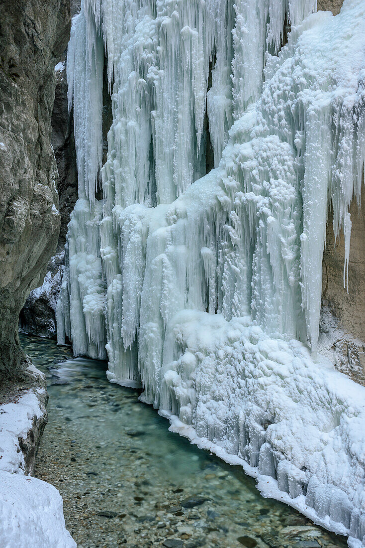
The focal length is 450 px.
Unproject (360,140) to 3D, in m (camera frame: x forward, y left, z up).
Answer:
(4.38, -1.75, 1.31)

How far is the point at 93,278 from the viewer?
9.65 metres

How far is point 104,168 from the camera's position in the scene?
8414mm

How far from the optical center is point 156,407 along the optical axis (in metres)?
6.80

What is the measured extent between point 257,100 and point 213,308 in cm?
285

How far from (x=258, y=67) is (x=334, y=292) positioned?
3168 mm

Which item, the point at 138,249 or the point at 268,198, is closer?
the point at 268,198

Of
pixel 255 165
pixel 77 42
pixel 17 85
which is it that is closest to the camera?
pixel 17 85

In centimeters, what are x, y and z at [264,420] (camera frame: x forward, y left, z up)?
(491, -90, -161)

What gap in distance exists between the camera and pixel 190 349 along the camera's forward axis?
20.0 ft

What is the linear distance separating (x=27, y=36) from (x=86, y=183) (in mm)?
6115

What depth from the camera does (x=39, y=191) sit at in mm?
4418

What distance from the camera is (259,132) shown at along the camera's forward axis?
5500 millimetres

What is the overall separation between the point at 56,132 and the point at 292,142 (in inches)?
321

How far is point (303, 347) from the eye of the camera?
16.3ft

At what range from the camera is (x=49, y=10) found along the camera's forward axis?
3926mm

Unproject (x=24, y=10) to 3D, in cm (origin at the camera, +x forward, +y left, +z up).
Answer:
(358, 127, 211)

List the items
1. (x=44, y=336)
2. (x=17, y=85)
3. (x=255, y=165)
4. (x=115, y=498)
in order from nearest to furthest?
(x=17, y=85)
(x=115, y=498)
(x=255, y=165)
(x=44, y=336)

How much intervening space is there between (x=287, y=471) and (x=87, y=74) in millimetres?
8435

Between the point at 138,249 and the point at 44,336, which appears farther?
the point at 44,336

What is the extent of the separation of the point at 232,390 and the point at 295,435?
3.53 ft

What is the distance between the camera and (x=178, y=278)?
21.7ft

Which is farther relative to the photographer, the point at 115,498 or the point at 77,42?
the point at 77,42
